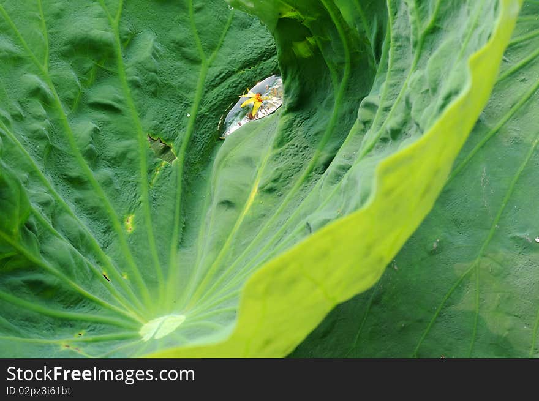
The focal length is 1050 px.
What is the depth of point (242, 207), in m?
0.503
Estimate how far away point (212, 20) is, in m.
0.554
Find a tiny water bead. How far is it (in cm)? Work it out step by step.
Location: (253, 104)
Opposite edges: (219, 131), (282, 82)
Span in pixels = sqrt((282 - 219)^2 + (131 - 82)^2) = 80 px
Real span ≈ 4.2 cm
Distance = focal length * real span / span in pixels = 1050 * 4.2 / 80 = 55.1 cm
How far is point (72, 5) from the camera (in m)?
0.532
